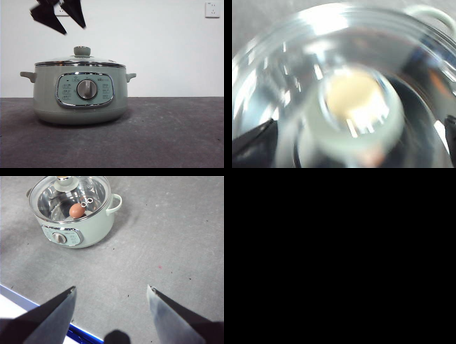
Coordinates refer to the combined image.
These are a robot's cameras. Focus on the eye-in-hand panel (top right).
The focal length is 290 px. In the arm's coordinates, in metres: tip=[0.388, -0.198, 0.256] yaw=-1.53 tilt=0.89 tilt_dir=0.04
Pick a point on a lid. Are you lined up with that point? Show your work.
Lid: pixel (344, 112)
Where the gripper would land if lowered straight down: (362, 162)
Error right in the image ≈ -0.011 m
Error up in the image ≈ 0.024 m
Image right, in the arm's axes = (cos(yaw), sin(yaw)) = (cos(-1.53), sin(-1.53)) = (0.041, -0.999)
Image up, in the arm's axes = (-sin(yaw), cos(yaw)) = (0.999, 0.041)
Move = error right × image right + error up × image up = -0.011 × (0.041, -0.999) + 0.024 × (0.999, 0.041) = (0.024, 0.012) m
Target = tip + move = (0.388, -0.198) + (0.024, 0.012) = (0.412, -0.186) m
Distance to move = √(0.024² + 0.012²) = 0.027 m
Lined up (within 0.02 m)? 0.027 ≥ 0.02, so no
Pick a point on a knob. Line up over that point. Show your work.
Knob: pixel (357, 107)
Where the gripper would land if lowered straight down: (362, 162)
Error right in the image ≈ -0.003 m
Error up in the image ≈ 0.027 m
Image right, in the arm's axes = (cos(yaw), sin(yaw)) = (cos(-1.53), sin(-1.53)) = (0.041, -0.999)
Image up, in the arm's axes = (-sin(yaw), cos(yaw)) = (0.999, 0.041)
Move = error right × image right + error up × image up = -0.003 × (0.041, -0.999) + 0.027 × (0.999, 0.041) = (0.027, 0.004) m
Target = tip + move = (0.388, -0.198) + (0.027, 0.004) = (0.415, -0.194) m
Distance to move = √(0.027² + 0.004²) = 0.027 m
Lined up before moving (within 0.02 m)? 0.027 ≥ 0.02, so no
